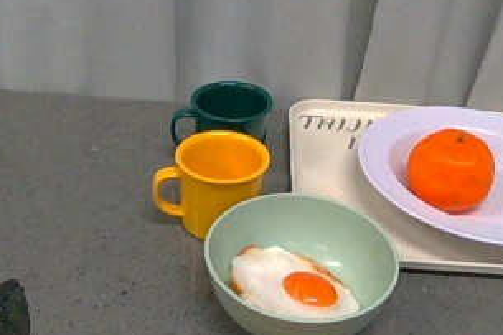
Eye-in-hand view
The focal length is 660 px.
[INFO] the orange @ (x=452, y=162) width, estimated: 7.2 cm
[INFO] the orange @ (x=452, y=162) depth estimate: 56.3 cm
